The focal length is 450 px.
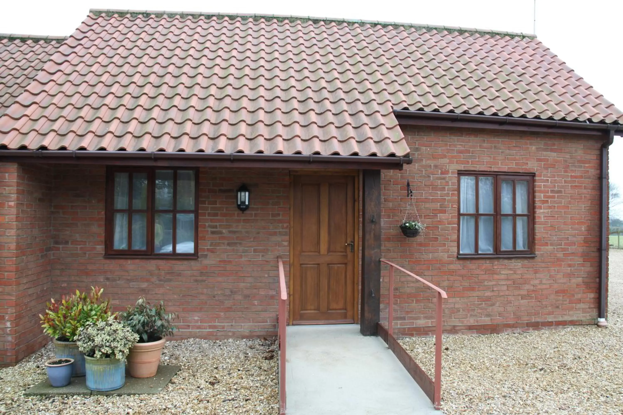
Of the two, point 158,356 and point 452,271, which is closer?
point 158,356

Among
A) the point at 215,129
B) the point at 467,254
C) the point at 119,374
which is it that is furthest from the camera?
the point at 467,254

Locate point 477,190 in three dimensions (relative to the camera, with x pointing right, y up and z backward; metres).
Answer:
(2.50, 0.26, -6.85)

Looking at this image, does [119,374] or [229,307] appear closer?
[119,374]

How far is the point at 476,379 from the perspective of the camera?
199 inches

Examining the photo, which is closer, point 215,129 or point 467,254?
point 215,129

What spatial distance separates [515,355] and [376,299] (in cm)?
192

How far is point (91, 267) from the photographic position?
6250 millimetres

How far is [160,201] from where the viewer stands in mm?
6367

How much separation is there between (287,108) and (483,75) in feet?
11.6

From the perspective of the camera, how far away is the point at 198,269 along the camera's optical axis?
6301 mm

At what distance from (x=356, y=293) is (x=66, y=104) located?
15.5 ft

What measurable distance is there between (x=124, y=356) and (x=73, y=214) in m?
2.60

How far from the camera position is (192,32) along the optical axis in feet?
26.6

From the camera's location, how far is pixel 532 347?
20.2ft

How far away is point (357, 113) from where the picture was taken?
615 cm

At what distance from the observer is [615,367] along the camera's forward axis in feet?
18.1

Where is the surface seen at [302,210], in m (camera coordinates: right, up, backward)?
(-0.14, -0.05, -6.59)

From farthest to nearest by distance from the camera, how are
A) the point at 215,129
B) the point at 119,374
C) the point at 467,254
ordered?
the point at 467,254
the point at 215,129
the point at 119,374

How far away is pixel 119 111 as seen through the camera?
234 inches

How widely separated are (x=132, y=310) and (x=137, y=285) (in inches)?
50.2

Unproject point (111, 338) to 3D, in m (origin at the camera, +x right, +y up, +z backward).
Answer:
(-1.99, -1.30, -4.52)

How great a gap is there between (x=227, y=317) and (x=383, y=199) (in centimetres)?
277
